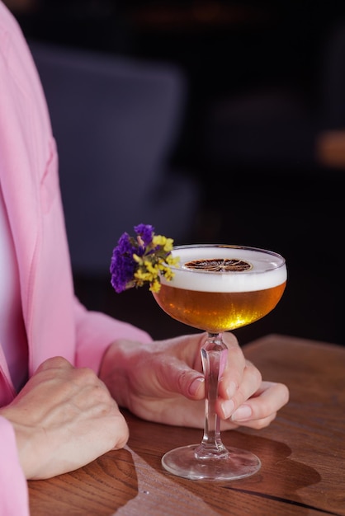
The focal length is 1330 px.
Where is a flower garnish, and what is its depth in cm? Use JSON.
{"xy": [141, 260], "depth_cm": 90.2}
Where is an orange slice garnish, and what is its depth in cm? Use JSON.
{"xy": [219, 265], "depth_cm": 96.1}
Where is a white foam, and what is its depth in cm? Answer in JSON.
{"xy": [228, 279], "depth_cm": 92.6}
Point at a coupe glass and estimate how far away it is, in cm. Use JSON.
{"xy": [216, 311], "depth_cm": 93.6}
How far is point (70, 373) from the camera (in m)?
0.994
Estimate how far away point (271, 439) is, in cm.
101.3
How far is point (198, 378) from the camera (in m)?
0.988
